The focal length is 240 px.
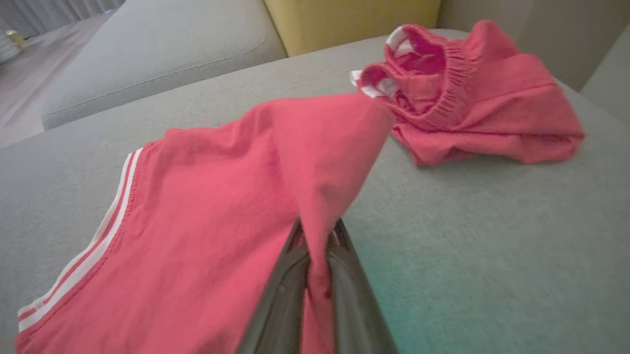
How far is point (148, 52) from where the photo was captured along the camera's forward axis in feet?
1.65

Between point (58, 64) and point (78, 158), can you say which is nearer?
point (78, 158)

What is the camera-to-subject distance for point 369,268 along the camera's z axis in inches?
6.19

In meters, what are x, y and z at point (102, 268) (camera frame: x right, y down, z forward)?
(-0.147, 0.049, 0.163)

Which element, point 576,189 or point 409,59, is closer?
point 576,189

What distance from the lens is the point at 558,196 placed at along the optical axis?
16.9 centimetres

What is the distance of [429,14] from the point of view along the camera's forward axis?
1.516 ft

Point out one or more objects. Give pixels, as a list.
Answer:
- garment (197, 221)

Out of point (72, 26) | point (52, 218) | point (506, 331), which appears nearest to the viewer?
point (506, 331)

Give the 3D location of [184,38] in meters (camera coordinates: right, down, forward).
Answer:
(-0.285, -0.345, 0.515)

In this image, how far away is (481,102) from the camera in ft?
0.58

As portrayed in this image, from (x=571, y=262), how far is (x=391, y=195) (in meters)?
0.12

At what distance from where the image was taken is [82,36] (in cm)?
211.9

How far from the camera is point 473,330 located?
13.4cm

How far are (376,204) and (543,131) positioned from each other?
13.4 centimetres

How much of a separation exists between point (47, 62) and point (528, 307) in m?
3.08

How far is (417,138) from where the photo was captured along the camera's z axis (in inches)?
7.21

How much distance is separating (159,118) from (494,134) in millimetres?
338
